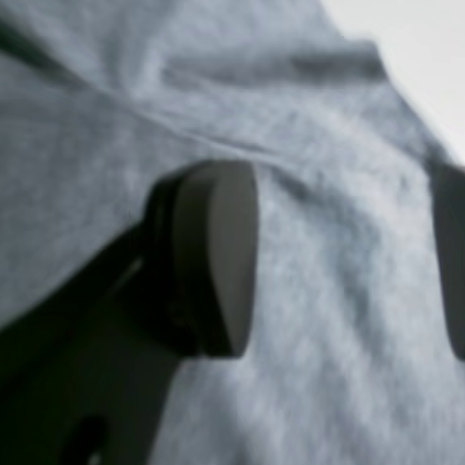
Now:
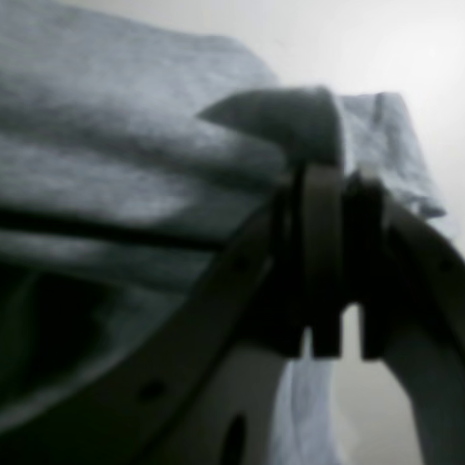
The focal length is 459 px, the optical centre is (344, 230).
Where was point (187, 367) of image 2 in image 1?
on the gripper
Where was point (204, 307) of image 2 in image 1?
on the gripper
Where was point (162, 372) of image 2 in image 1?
on the gripper
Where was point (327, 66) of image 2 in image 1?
out of view
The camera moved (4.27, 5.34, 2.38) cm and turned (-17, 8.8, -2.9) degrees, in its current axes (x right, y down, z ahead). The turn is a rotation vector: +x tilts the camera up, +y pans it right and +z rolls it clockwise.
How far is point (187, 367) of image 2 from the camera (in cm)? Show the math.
Same point in image 1: it moves with the camera, so can't triangulate
Depth by eye ≈ 6.2 cm
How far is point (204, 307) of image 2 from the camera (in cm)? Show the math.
Same point in image 1: it moves with the camera, so can't triangulate
Depth by eye ≈ 7.4 cm
